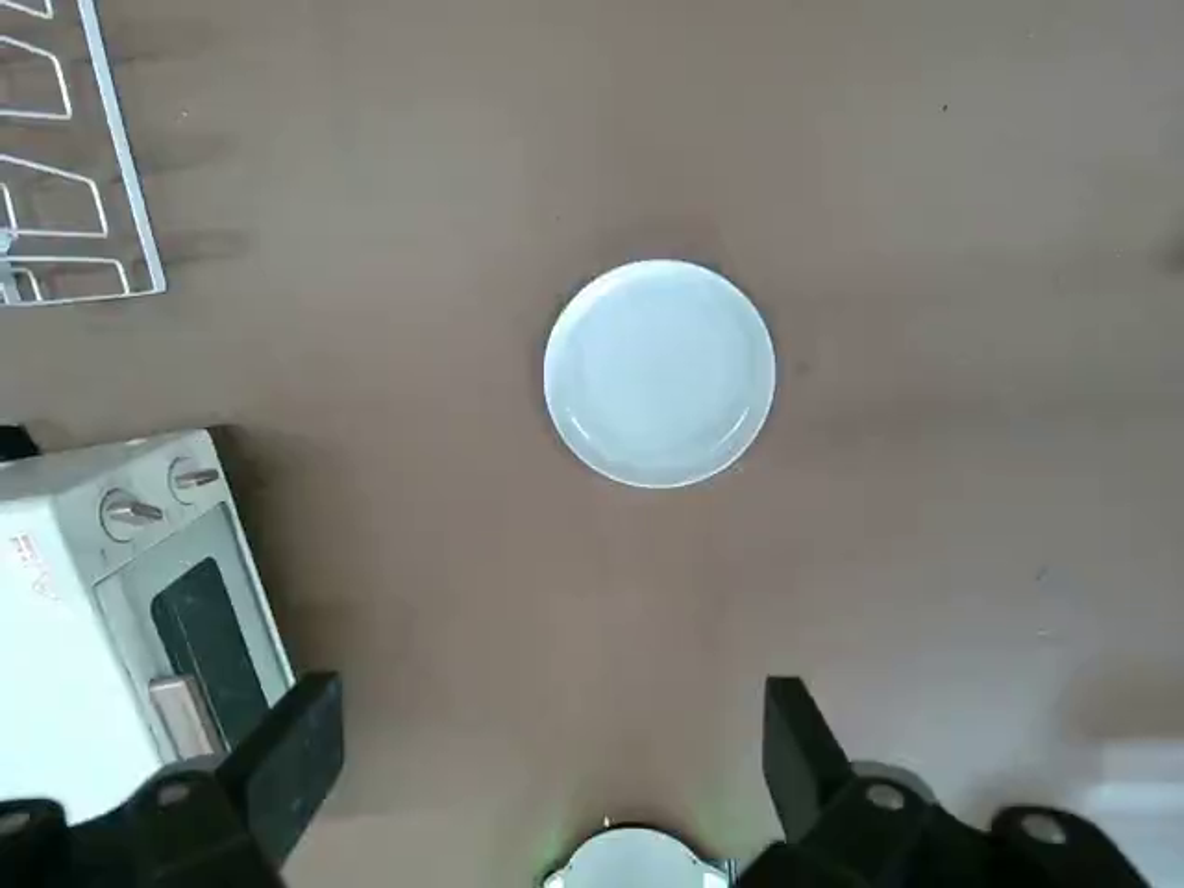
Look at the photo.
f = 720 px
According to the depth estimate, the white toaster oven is 49 centimeters from the camera.
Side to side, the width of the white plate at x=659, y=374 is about 18 centimeters.
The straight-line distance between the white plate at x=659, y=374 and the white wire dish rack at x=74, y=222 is 50 centimeters.
